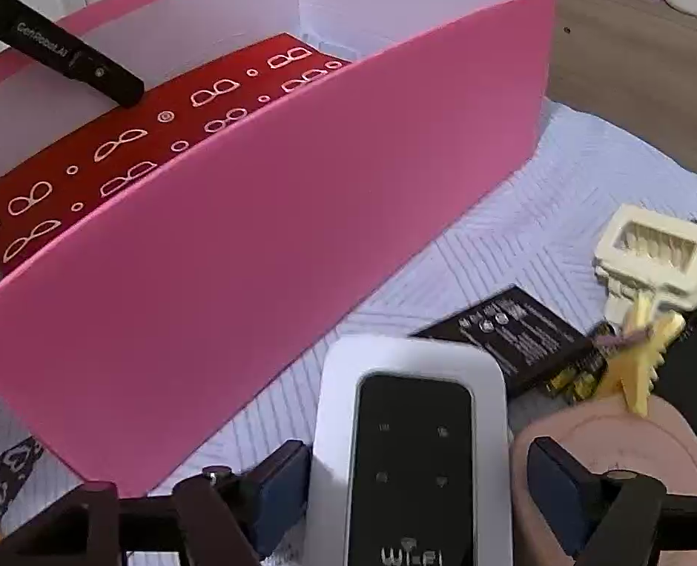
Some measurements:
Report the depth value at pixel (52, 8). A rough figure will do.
approximately 1.03m
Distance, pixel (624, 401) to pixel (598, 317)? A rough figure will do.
approximately 0.07m
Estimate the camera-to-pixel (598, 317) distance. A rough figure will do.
approximately 0.23m
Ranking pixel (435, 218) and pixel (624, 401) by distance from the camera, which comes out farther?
pixel (435, 218)
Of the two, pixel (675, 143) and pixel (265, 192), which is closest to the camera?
pixel (265, 192)
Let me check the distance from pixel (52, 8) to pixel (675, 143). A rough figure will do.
approximately 1.39m
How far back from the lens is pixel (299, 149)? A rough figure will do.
approximately 0.16m
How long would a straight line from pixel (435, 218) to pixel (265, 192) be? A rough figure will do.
approximately 0.11m
